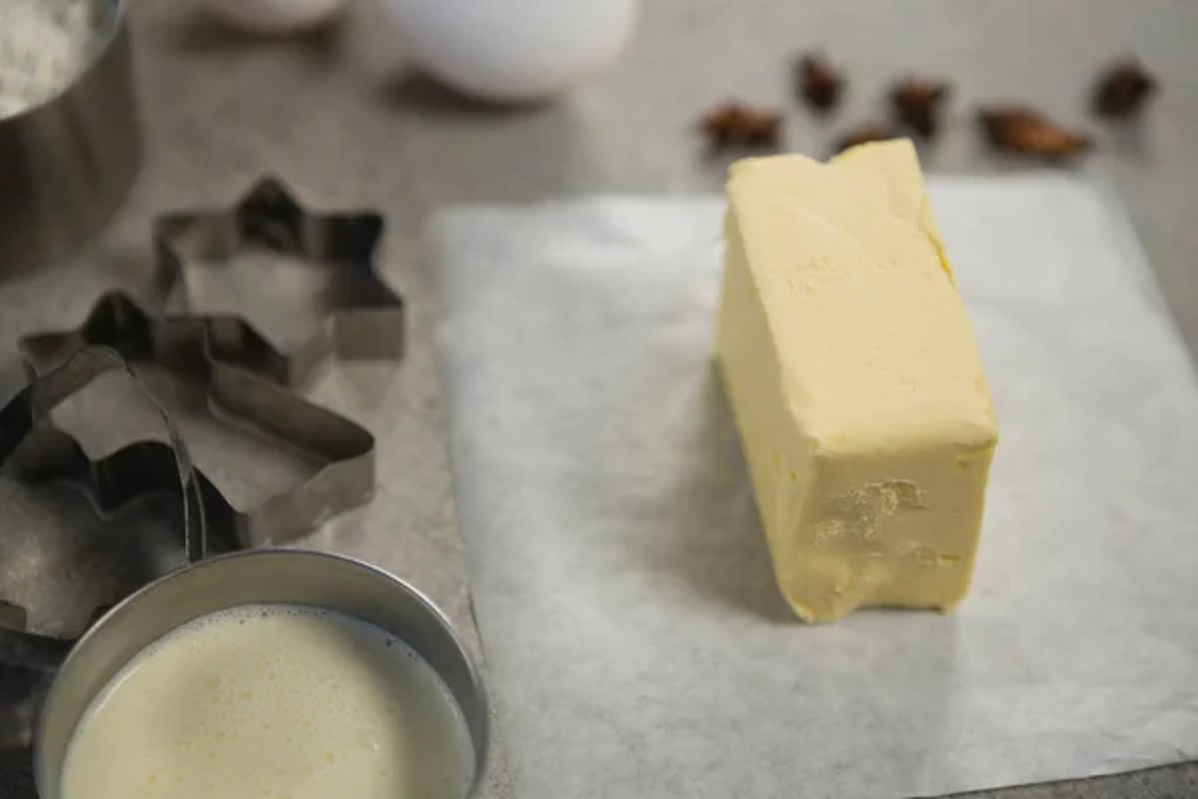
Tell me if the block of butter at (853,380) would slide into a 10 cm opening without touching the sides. Yes
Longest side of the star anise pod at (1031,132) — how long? 2.6 cm
